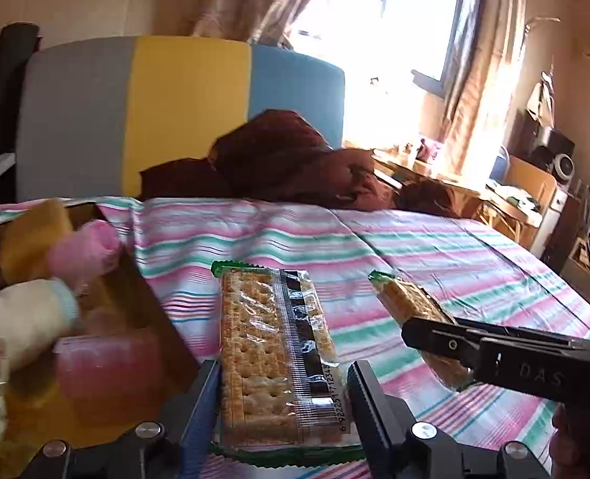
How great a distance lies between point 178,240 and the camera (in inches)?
14.21

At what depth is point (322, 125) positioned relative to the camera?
3.657 feet

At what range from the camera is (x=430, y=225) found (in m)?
0.65

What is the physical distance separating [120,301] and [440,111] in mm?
1850

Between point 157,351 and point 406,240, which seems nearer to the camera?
point 157,351

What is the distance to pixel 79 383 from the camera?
0.14m

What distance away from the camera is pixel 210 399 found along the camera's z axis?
91mm

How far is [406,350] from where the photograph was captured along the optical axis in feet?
0.90

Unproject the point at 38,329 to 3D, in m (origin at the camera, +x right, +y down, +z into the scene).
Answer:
(-0.160, 0.051, 0.151)

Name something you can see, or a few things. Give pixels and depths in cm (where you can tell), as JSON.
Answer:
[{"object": "open cardboard box", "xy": [157, 319], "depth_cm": 17.6}, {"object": "wooden chair", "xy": [520, 186], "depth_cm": 188.4}, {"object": "clear cracker packet", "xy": [276, 356]}, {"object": "brown blanket", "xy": [292, 159], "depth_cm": 51.9}]

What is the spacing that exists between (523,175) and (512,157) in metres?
0.17

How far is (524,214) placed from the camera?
155.7 centimetres

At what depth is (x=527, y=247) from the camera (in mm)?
1846

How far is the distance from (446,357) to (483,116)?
183.7 cm

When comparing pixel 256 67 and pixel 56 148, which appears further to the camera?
pixel 256 67

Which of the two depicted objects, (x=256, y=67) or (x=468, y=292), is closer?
(x=468, y=292)

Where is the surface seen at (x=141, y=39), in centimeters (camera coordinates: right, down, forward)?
(-46.6, -65.0, 80.5)

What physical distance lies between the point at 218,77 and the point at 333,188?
64.6 cm
